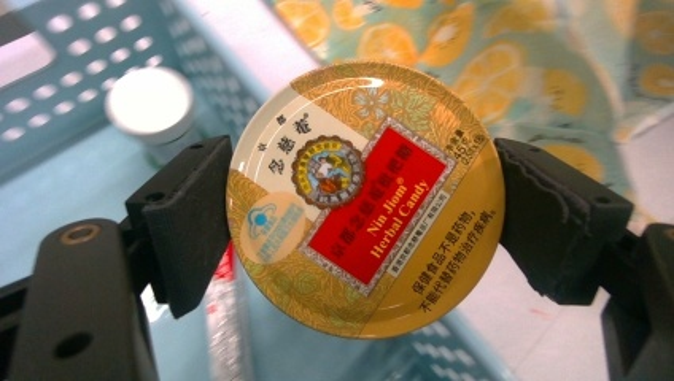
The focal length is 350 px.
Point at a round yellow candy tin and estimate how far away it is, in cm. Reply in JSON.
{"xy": [366, 200], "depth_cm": 8.0}
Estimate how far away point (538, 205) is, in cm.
7.7
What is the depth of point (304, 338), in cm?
20.0
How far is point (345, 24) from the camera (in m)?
0.27
